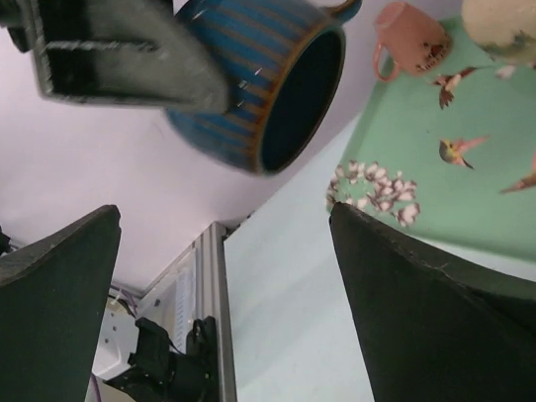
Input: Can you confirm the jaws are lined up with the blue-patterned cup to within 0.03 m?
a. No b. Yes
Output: a
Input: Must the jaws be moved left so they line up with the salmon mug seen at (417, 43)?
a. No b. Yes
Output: a
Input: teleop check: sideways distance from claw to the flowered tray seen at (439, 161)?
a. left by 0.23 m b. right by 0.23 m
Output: b
